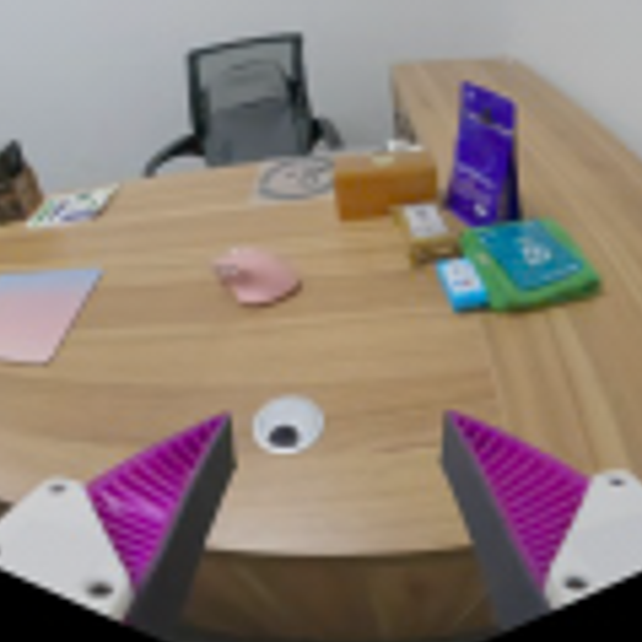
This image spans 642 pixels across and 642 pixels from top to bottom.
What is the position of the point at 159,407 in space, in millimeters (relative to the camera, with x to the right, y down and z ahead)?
(-134, 76, 377)

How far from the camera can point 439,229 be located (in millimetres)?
475

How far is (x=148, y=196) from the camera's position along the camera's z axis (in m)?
0.690

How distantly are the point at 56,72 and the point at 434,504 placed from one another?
2.091m

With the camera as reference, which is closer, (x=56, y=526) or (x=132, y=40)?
(x=56, y=526)

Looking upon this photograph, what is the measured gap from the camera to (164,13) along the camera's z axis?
4.651 feet

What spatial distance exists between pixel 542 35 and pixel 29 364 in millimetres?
1230

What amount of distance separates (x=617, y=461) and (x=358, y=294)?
10.94 inches

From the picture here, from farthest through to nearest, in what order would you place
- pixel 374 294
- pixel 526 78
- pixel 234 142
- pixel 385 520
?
pixel 234 142 > pixel 526 78 > pixel 374 294 > pixel 385 520

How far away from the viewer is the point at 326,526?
0.285 metres

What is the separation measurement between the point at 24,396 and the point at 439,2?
5.489ft

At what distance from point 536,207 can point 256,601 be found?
51.2cm

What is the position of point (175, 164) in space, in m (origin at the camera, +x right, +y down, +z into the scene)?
(-0.611, -0.632, 1.820)

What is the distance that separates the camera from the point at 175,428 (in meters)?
0.359

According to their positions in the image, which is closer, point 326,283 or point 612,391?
point 612,391

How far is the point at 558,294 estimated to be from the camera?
39.0 cm

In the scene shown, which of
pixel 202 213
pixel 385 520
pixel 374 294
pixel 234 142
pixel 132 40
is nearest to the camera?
pixel 385 520

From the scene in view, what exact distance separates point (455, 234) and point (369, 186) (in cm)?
12.2

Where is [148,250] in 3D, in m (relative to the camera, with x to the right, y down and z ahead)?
(-0.220, -0.083, 0.568)

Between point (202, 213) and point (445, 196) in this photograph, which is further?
point (202, 213)

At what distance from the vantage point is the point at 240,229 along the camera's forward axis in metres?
0.574

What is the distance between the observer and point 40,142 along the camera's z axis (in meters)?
1.780

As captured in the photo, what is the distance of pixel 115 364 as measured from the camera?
1.380 feet
